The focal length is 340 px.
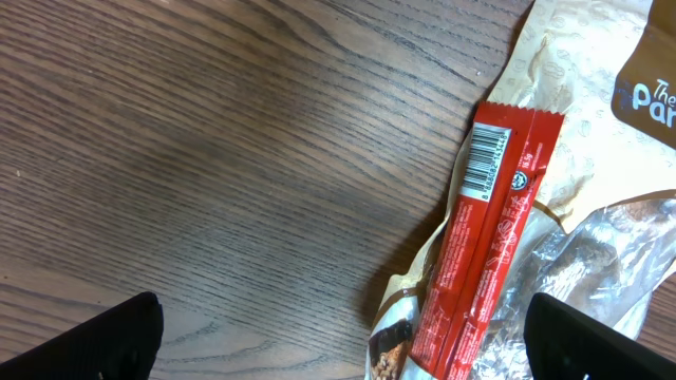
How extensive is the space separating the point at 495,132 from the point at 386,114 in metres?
0.048

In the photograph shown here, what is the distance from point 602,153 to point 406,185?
0.268ft

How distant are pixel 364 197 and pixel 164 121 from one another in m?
0.097

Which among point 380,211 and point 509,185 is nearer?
point 509,185

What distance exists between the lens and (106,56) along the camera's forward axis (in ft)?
0.470

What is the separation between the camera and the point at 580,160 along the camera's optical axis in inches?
5.56

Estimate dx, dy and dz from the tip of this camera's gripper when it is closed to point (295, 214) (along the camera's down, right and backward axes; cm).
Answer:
(-2.2, -2.0, -7.0)

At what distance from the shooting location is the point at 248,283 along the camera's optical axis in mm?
174

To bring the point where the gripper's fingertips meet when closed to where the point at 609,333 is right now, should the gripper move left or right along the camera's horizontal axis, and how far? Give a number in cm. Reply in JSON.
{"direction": "right", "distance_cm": 5.1}

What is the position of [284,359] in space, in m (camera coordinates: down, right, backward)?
(0.092, -0.030, -0.186)

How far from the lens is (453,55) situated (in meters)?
0.151

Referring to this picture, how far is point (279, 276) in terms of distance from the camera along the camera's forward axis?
17.3cm

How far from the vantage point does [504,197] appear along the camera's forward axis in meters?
0.144

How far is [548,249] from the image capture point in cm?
15.2

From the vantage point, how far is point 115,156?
0.154 meters

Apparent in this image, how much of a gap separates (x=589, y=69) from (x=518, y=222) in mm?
69

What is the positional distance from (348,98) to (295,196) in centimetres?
5.2

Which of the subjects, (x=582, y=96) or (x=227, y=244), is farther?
(x=227, y=244)

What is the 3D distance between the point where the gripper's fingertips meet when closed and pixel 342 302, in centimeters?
8.8

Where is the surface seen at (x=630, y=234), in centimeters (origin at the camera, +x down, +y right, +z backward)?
(2.0, 13.1, -15.3)

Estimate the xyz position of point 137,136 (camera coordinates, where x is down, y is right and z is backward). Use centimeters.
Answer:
(-2.4, -9.0, -15.2)

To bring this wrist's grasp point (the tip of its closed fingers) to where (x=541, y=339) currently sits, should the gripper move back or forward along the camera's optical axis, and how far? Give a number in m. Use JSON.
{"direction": "back", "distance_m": 0.018}

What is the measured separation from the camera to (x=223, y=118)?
152 mm

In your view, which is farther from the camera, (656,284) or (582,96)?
(656,284)

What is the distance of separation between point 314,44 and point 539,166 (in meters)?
0.107
